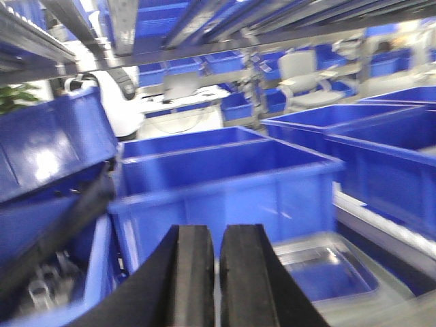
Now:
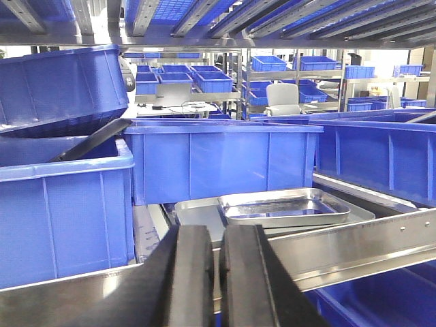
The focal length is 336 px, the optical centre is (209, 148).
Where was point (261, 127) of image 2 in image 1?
[268, 174]
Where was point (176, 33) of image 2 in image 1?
[167, 45]
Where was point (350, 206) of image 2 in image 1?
[380, 273]
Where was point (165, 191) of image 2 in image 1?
hidden
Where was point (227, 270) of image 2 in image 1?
on the gripper
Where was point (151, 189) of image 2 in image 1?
hidden
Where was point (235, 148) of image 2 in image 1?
[240, 200]
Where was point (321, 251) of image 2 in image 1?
out of view
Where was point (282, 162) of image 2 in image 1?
[297, 206]
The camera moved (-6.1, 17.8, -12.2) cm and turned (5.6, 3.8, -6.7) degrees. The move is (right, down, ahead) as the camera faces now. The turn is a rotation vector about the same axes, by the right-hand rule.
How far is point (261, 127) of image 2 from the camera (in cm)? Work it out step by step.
Same point in image 1: (268, 174)
Lens distortion: small
Without the rotation = (268, 174) rotated by (-5.6, -3.8, 6.7) degrees = (241, 212)
Parallax in y = 212 − 127 = 85 px
Pixels from centre = 212 − 148 = 64 px
Depth = (focal length × move down − pixels from centre × move ahead) / parallax = (336 × 17.8 − 64 × (-12.2)) / 85 = (5980.8 − (-780.8)) / 85 = 6761.6 / 85 = 79.5 cm
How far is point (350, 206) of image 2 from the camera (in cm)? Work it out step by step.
Same point in image 1: (380, 273)
Lens distortion: small
Without the rotation = (380, 273) rotated by (-5.6, -3.8, 6.7) degrees = (342, 326)
Parallax in y = 326 − 206 = 120 px
Pixels from centre = 326 − 148 = 178 px
Depth = (focal length × move down − pixels from centre × move ahead) / parallax = (336 × 17.8 − 178 × (-12.2)) / 120 = (5980.8 − (-2171.6)) / 120 = 8152.4 / 120 = 67.9 cm
